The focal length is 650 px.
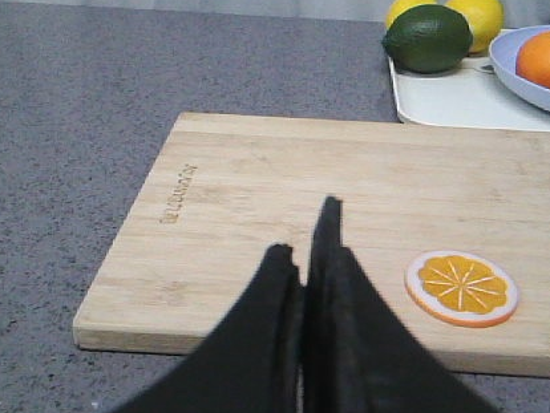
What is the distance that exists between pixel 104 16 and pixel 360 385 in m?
0.78

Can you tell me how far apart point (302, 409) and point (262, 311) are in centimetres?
2.5

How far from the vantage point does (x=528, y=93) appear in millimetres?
549

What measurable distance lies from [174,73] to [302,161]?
23.3 centimetres

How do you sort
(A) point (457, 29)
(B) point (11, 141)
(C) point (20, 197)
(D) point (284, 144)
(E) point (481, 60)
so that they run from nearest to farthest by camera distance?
(C) point (20, 197), (D) point (284, 144), (B) point (11, 141), (A) point (457, 29), (E) point (481, 60)

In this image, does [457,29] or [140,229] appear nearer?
[140,229]

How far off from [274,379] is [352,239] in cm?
30.9

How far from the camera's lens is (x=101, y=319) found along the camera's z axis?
1.082ft

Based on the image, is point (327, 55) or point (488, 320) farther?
point (327, 55)

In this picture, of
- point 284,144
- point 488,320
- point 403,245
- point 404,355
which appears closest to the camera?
point 404,355

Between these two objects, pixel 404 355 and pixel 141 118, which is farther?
pixel 141 118

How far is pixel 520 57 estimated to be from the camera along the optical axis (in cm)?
57.1

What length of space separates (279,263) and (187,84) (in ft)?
1.72

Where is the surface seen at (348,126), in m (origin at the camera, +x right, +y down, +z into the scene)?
(0.058, -0.062, 0.506)

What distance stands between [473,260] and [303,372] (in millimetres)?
267

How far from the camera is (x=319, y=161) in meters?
0.46

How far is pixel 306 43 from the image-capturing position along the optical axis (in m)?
0.72

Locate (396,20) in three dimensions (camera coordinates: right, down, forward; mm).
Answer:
(120, -184, 626)

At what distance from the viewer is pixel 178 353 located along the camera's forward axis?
331mm

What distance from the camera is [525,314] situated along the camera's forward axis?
1.095ft

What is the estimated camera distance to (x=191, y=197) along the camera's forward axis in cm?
42.0

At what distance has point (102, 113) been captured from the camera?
0.56m

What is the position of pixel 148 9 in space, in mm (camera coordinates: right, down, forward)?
(-159, -247, 812)
